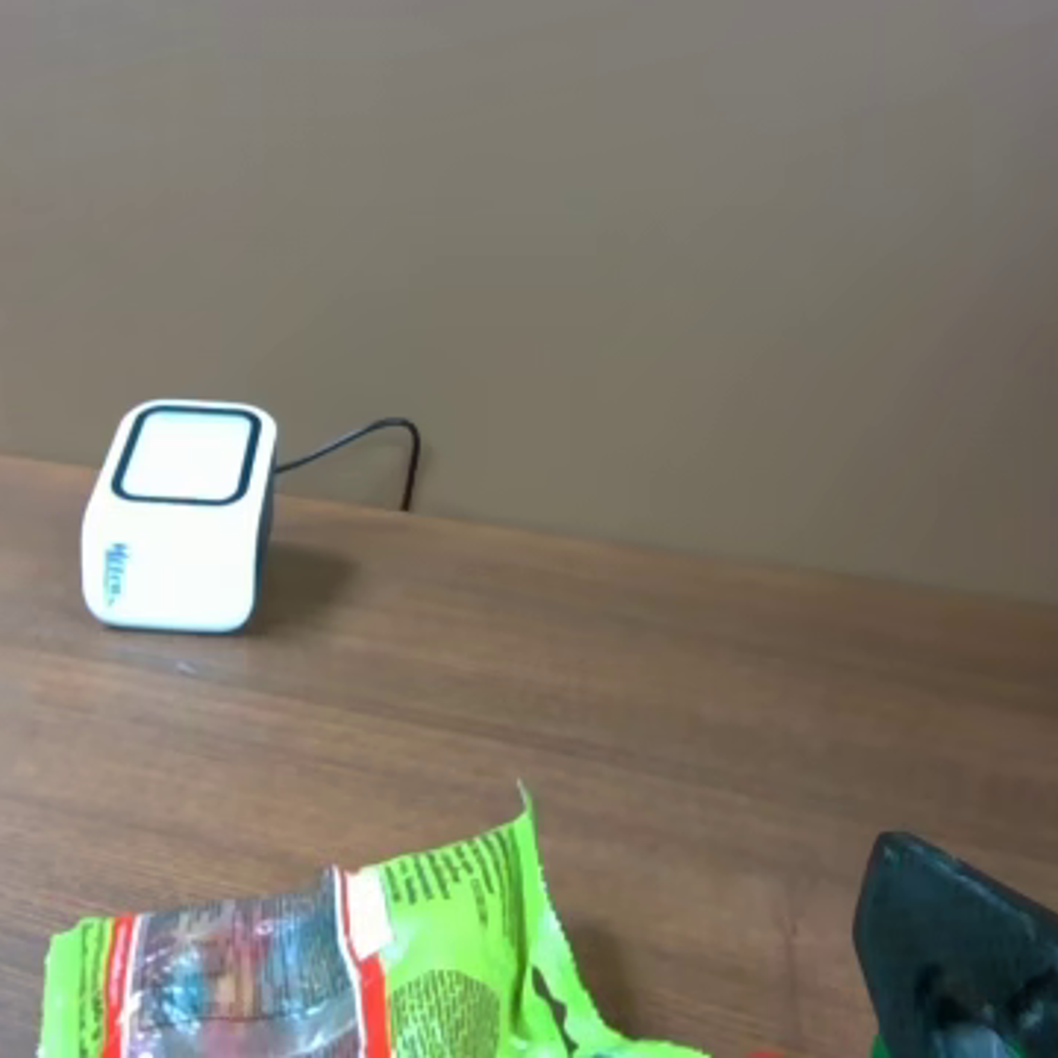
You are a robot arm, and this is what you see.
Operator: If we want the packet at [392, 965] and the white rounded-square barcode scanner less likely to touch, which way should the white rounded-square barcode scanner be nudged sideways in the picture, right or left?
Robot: left
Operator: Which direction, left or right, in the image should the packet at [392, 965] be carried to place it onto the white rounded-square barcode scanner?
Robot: left
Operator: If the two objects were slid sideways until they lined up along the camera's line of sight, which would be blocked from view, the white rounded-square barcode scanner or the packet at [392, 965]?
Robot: the white rounded-square barcode scanner
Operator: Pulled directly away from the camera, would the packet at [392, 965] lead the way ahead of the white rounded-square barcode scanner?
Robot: no
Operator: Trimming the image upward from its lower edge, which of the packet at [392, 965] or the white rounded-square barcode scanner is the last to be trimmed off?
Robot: the white rounded-square barcode scanner
